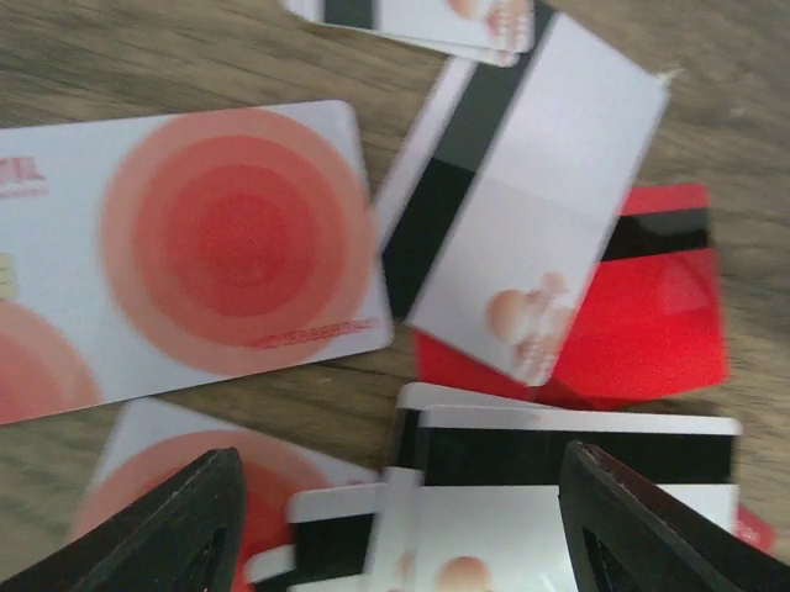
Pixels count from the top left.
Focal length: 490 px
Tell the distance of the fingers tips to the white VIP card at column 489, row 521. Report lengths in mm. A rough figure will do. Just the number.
27
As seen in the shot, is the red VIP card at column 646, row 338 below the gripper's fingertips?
no
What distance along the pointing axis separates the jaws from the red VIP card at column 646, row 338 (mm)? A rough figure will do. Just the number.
36
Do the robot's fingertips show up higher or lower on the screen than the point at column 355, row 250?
lower
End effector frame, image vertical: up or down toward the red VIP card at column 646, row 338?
up
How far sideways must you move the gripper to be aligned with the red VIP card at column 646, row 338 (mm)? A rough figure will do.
right 63
